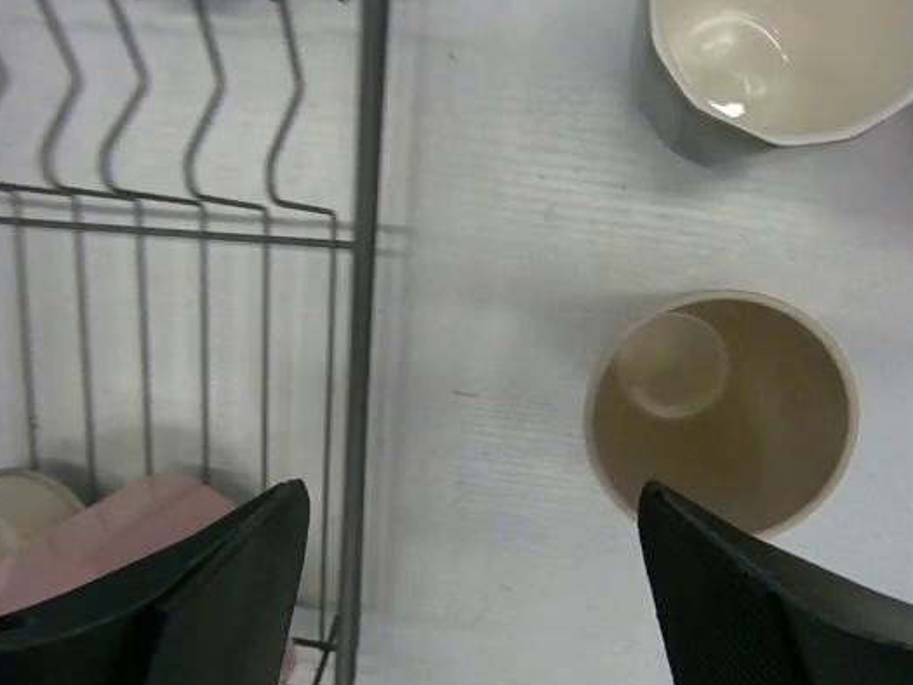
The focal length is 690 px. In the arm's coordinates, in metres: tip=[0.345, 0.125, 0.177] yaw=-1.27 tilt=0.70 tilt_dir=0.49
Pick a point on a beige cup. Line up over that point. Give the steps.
Beige cup: at (722, 409)
Spot straight below the gripper: (529, 358)
Offset right in the image ≈ 0.083 m
Offset up in the image ≈ -0.018 m
Image right, in the arm's axes = (cos(yaw), sin(yaw)) = (cos(-1.27), sin(-1.27)) = (0.296, -0.955)
Image up, in the arm's axes = (-sin(yaw), cos(yaw)) = (0.955, 0.296)
Move = offset right * image right + offset up * image up = 0.083 * (0.296, -0.955) + (-0.018) * (0.955, 0.296) = (0.007, -0.085) m
Target = tip + move = (0.345, 0.125) + (0.007, -0.085) = (0.352, 0.040) m
Length of the move = sqrt(0.007^2 + (-0.085)^2) = 0.085 m
Already lined up (within 0.02 m)? 0.085 >= 0.02, so no
